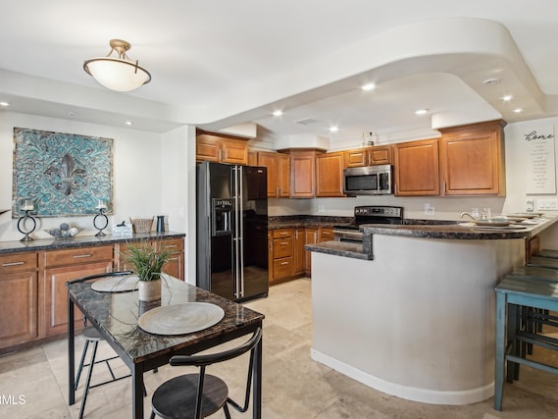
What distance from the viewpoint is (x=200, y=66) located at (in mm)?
2638

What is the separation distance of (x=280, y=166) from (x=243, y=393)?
3.84 metres

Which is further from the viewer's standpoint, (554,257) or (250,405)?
(554,257)

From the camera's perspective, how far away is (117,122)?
3548 mm

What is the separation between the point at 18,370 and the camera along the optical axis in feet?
7.85

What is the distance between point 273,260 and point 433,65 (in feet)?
11.4

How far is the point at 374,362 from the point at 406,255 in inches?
32.2

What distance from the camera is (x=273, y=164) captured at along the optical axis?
17.2 ft

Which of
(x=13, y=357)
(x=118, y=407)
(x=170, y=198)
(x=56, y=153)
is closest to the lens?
(x=118, y=407)

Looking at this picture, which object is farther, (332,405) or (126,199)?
(126,199)

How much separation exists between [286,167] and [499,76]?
11.4ft

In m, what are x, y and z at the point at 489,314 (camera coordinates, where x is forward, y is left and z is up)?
(2.11, -1.41, -0.70)

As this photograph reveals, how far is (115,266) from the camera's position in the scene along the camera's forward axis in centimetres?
322

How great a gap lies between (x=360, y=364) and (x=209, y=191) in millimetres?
2458

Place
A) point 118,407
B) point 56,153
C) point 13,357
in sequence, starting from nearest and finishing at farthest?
point 118,407 < point 13,357 < point 56,153

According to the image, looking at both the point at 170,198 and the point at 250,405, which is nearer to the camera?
the point at 250,405

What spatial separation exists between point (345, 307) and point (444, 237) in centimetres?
89

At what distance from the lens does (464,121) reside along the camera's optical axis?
382 centimetres

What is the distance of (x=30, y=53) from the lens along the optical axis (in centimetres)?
233

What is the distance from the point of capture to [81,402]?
1.87 meters

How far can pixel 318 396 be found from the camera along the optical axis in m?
2.10

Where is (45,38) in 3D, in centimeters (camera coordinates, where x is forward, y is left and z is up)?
(214, 167, 122)

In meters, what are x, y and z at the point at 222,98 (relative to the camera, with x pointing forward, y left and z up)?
(3.41, 0.64, 1.24)
